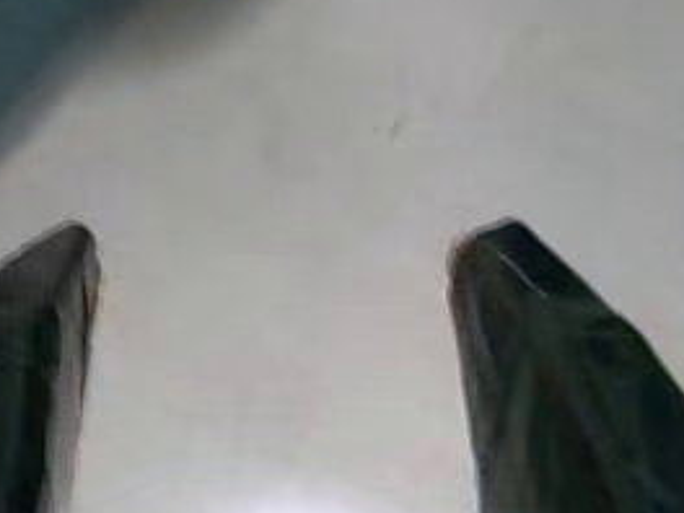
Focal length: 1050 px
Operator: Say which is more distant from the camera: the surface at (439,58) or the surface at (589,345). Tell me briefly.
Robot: The farther one is the surface at (439,58).
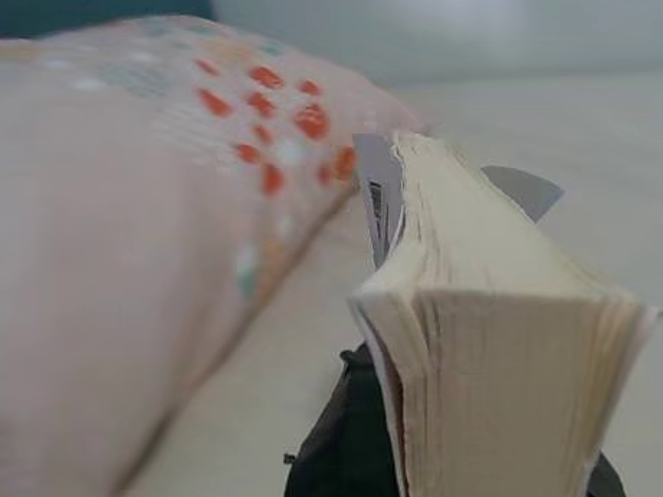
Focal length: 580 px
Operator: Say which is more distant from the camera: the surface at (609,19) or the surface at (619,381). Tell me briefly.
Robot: The farther one is the surface at (609,19).
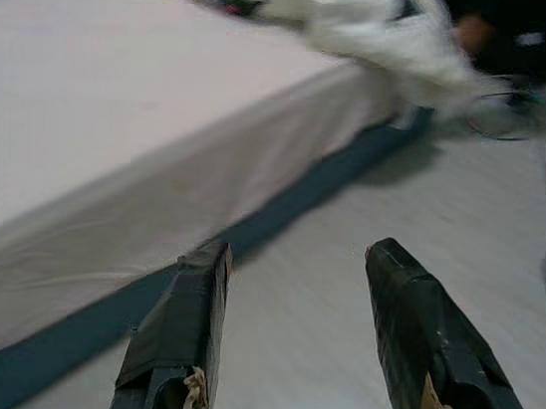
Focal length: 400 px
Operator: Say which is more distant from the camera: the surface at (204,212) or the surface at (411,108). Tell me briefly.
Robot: The farther one is the surface at (411,108).
